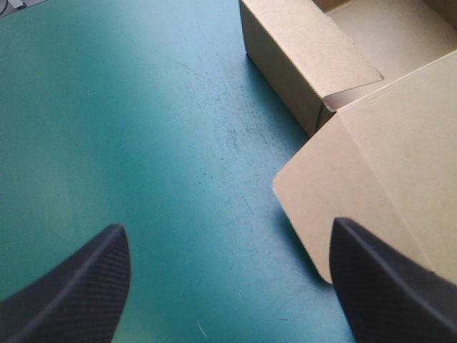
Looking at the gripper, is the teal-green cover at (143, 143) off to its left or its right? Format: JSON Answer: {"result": "left"}
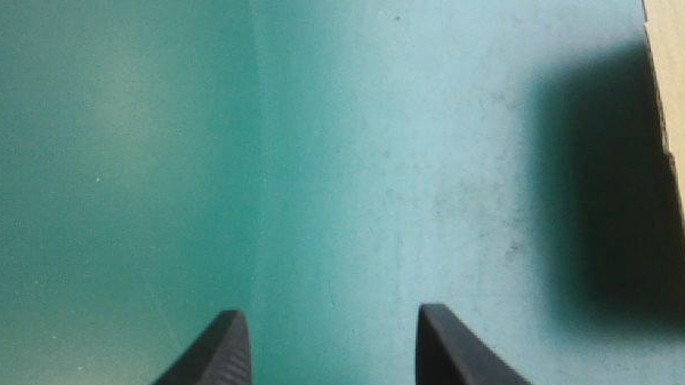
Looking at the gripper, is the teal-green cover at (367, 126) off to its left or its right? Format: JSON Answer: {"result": "right"}
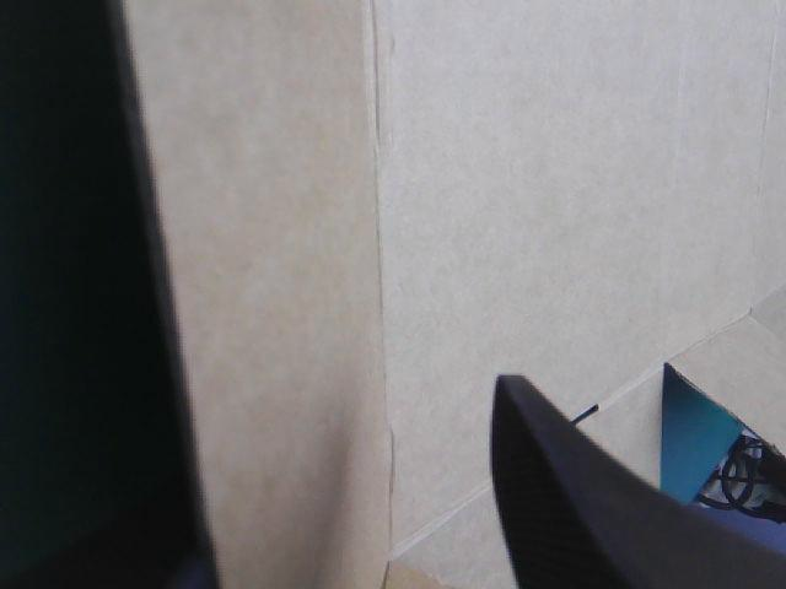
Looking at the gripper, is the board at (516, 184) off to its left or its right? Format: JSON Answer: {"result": "right"}
